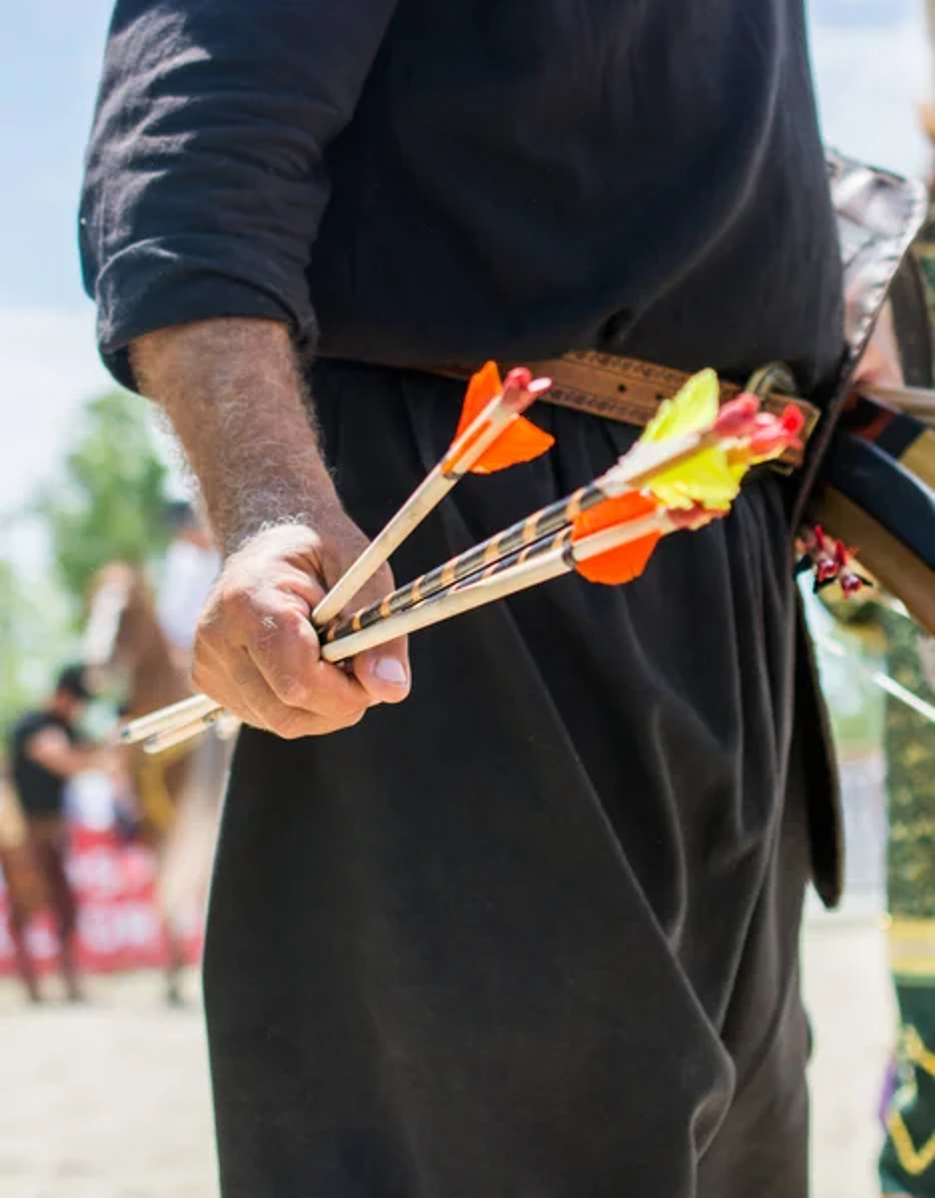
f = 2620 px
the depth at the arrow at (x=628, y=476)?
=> I'd say 63.2 in.
